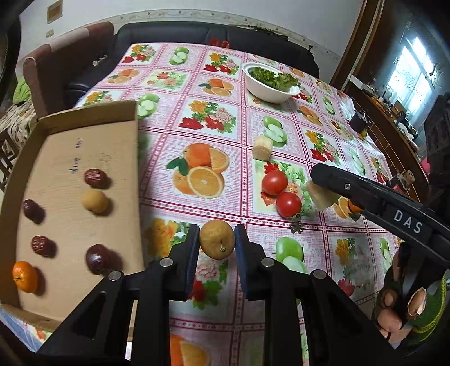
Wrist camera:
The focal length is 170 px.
Operator: If an ultrasonic sensor beside the lens pinged both, which echo would return first: the longan at (216, 238) or the tomatoes at (282, 189)?
Robot: The longan.
Operator: After exchanging the positions of the longan at (216, 238) and the tomatoes at (282, 189), would the camera see the tomatoes at (282, 189) as the nearer of the two?
Robot: Yes.
